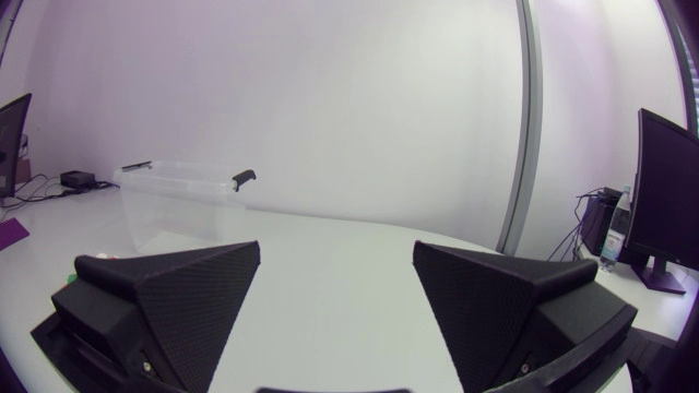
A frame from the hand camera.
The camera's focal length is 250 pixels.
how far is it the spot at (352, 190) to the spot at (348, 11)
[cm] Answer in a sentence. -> It's about 60.4 cm.
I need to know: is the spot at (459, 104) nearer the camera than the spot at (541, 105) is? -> Nope.
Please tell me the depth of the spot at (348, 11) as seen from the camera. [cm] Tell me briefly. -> Approximately 67.3 cm.
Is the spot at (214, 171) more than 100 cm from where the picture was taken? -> Nope.
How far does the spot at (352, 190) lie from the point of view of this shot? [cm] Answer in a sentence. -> That's 81.0 cm.
